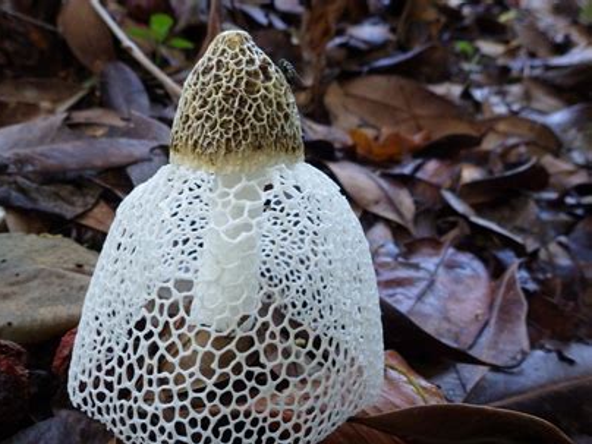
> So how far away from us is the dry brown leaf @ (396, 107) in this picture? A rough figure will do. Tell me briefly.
Roughly 58 cm.
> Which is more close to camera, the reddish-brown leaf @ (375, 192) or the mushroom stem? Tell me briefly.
the mushroom stem
